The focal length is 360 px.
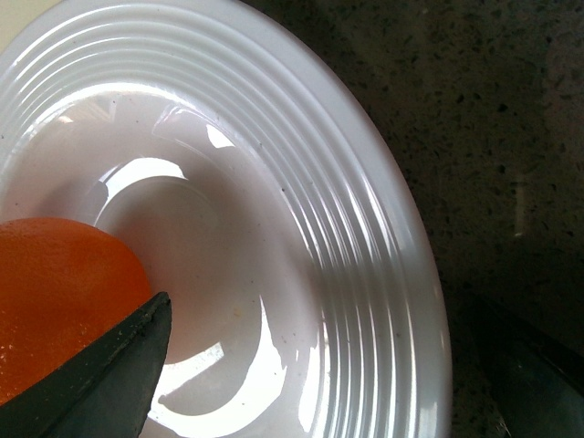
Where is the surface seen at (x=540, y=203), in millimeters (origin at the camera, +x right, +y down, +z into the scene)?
(64, -5, 93)

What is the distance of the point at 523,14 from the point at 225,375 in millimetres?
144

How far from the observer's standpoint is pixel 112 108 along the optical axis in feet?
0.423

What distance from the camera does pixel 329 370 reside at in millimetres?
105

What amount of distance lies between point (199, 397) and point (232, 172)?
87 mm

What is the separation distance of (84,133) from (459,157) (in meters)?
0.134

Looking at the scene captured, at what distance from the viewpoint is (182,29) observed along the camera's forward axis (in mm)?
99

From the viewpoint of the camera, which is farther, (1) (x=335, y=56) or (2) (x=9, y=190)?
(2) (x=9, y=190)

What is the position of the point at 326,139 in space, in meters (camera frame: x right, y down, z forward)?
(0.008, -0.020, 0.085)

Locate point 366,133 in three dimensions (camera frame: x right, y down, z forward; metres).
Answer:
(0.016, -0.020, 0.079)

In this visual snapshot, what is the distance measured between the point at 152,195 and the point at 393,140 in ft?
0.302

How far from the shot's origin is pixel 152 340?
0.286 feet

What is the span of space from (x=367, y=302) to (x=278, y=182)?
3.9 cm

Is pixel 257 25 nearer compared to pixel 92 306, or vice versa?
pixel 257 25

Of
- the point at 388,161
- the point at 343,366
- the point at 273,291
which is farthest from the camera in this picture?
the point at 273,291

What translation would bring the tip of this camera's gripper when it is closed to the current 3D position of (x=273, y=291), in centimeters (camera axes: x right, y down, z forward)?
(-1.4, 0.0, 2.1)

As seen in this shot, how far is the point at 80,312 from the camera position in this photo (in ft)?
0.348

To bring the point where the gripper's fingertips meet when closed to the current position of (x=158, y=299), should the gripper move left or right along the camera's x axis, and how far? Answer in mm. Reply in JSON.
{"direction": "left", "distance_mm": 42}

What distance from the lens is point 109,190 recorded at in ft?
0.493

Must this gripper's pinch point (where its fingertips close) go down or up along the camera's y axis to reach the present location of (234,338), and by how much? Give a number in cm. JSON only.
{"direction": "down", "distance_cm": 1.9}

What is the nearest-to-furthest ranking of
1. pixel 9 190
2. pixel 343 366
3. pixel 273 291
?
pixel 343 366 < pixel 273 291 < pixel 9 190

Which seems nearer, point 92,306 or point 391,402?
point 391,402

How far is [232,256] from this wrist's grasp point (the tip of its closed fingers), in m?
0.042

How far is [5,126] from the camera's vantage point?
14.3cm

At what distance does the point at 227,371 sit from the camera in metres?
0.132

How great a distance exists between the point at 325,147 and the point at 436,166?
3.8cm

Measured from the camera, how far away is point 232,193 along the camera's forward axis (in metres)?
0.124
